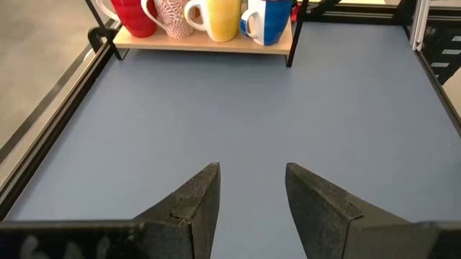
Prompt: Give me the fingertip distance to the blue mug. In mm, please. Tell me briefly.
Response: Estimated at 394 mm.

